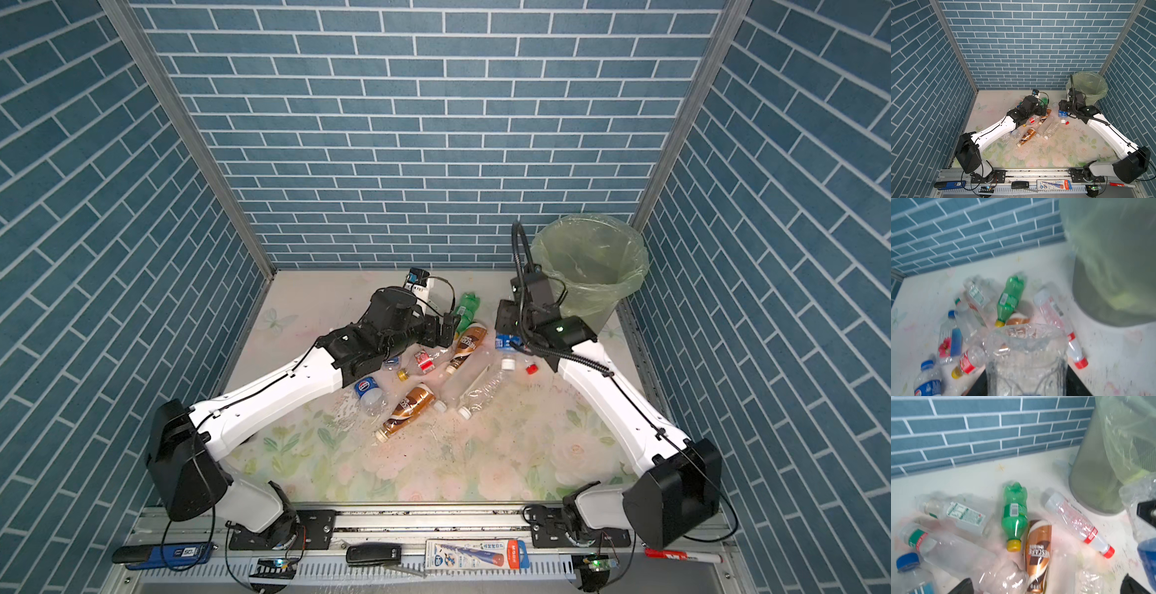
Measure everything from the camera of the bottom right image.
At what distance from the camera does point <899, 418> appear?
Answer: Roughly 388 mm.
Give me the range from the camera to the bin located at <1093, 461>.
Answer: Roughly 351 mm.
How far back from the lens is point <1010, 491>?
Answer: Roughly 403 mm.
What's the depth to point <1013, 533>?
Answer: Roughly 347 mm.
